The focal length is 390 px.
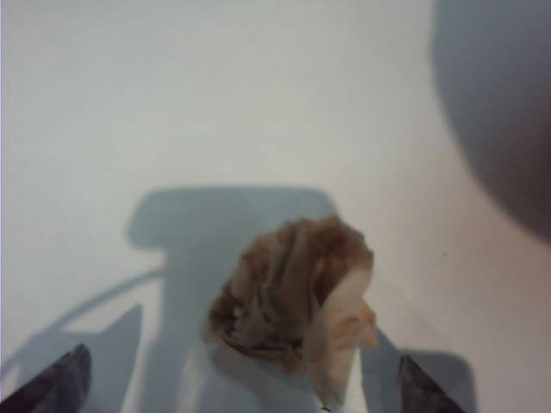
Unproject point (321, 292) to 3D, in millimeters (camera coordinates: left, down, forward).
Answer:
(-12, 24, 110)

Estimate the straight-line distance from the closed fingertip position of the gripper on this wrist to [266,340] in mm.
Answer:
22

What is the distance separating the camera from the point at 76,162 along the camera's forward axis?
0.170 metres

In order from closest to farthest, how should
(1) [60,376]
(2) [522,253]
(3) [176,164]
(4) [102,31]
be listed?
(1) [60,376]
(2) [522,253]
(3) [176,164]
(4) [102,31]

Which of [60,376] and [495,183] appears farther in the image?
[495,183]

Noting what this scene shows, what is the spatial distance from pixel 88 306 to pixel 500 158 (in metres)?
0.172

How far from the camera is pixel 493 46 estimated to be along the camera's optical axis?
0.590 ft

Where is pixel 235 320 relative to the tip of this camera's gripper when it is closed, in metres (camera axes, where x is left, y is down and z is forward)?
(0.005, 0.000, 0.029)

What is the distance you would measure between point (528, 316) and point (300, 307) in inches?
3.43

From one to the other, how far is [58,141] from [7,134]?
2.5 cm

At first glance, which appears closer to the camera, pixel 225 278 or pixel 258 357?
pixel 258 357

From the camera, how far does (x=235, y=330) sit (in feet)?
0.405

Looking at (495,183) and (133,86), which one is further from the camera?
(133,86)

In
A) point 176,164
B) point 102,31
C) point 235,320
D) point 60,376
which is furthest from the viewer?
point 102,31

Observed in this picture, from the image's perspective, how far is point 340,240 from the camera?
0.111 m

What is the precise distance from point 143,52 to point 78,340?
13.1cm

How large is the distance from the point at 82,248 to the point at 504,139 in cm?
17.7

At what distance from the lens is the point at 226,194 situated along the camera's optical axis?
16.1 centimetres

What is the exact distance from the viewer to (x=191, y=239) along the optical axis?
6.09 inches

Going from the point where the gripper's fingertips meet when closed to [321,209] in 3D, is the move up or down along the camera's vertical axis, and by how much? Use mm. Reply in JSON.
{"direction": "up", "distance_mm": 35}

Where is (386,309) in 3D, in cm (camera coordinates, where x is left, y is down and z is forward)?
(-3.8, 3.8, 14.2)

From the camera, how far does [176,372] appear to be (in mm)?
138

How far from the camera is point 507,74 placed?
17.4 cm

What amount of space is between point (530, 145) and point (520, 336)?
77 mm

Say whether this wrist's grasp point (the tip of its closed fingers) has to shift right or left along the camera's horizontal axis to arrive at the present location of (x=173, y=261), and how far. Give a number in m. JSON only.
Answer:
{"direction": "left", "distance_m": 0.033}

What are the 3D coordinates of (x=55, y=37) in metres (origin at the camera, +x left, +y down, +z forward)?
(0.112, -0.084, 0.195)

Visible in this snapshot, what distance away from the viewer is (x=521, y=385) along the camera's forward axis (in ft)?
0.429
